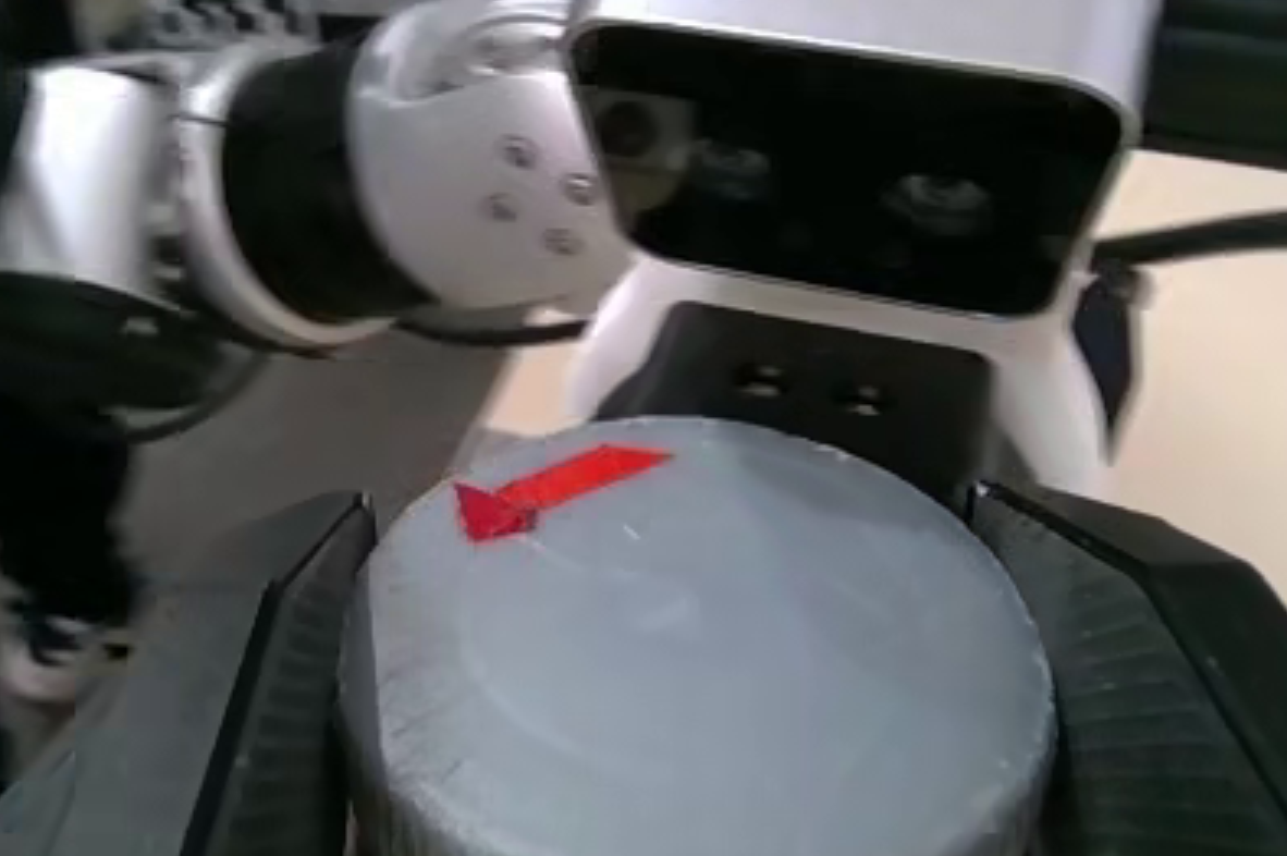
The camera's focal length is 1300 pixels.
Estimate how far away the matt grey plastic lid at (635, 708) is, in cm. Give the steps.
True size ≈ 4.4 cm
Edge pixels: (347, 671), (1047, 762)
Apparent size = √((1047 − 347)² + (762 − 671)²) = 706 px
Distance = focal length × true size ÷ apparent size = 1300 × 4.4 ÷ 706 = 8.1 cm
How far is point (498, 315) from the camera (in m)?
0.286
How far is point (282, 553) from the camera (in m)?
0.082
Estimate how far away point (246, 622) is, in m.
0.076
